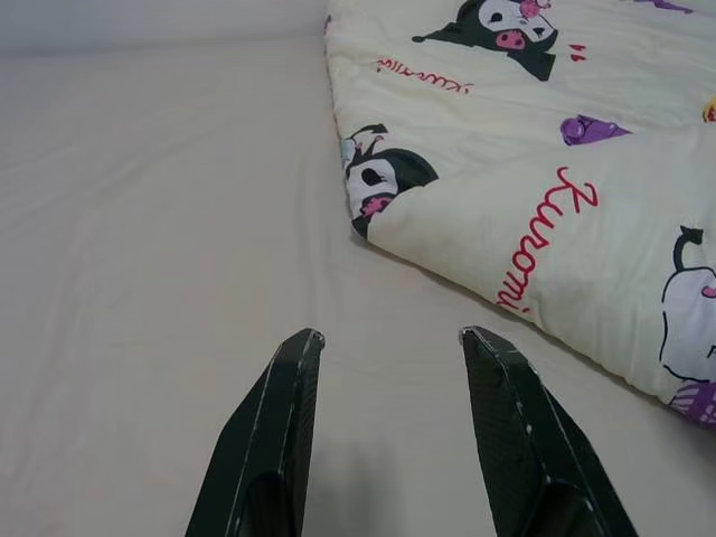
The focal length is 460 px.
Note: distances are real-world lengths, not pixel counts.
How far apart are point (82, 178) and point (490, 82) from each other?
0.560 meters

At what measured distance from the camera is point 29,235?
1.747 ft

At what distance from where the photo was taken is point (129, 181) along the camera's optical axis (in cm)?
59.1

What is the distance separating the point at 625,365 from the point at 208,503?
400mm

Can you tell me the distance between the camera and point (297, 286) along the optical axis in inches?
18.51

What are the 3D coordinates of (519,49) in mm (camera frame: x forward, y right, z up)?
(650, 236, 321)

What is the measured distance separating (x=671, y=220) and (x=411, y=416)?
0.272 metres

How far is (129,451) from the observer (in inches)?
14.70

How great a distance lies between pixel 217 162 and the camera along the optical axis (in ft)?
1.985

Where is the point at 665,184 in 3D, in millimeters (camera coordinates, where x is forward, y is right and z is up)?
(391, 270, 76)

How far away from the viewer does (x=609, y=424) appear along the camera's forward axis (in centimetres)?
37.4

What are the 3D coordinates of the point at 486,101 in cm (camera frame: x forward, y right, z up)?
(57.5, 16.5, 21.7)

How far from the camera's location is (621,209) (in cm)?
38.1

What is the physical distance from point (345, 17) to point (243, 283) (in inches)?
19.96

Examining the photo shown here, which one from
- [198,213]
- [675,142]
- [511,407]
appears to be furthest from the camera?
[198,213]

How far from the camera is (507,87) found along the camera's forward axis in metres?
0.596

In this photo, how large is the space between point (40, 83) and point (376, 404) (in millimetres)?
826

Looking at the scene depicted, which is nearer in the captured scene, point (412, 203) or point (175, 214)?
point (412, 203)

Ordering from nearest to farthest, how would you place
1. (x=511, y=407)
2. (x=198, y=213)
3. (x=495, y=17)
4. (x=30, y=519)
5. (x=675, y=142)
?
(x=511, y=407)
(x=30, y=519)
(x=675, y=142)
(x=198, y=213)
(x=495, y=17)

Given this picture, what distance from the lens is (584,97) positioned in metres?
0.579

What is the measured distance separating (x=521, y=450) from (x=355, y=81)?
636 millimetres

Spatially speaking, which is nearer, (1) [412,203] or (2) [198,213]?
(1) [412,203]

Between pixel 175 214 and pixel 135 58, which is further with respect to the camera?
pixel 135 58
